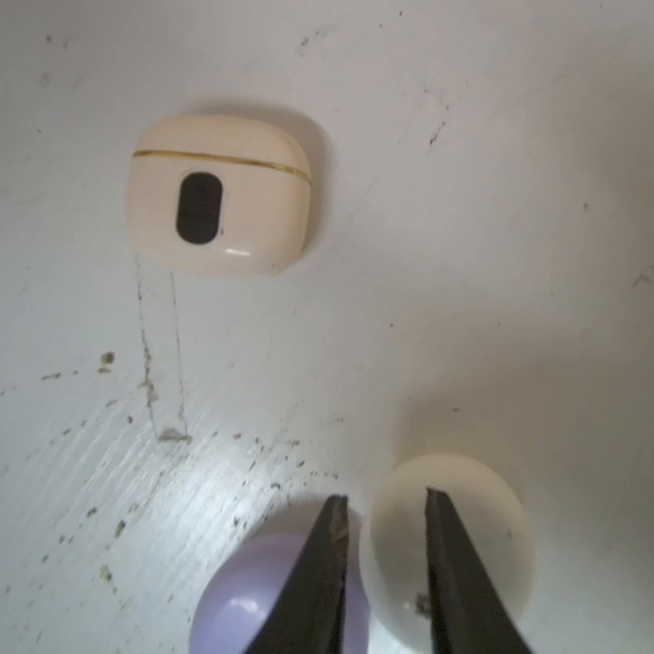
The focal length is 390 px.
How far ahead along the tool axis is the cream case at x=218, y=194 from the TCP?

0.050 m.

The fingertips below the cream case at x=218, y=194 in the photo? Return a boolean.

True.

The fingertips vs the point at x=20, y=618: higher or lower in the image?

Higher.

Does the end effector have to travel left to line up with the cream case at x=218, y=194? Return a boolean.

True

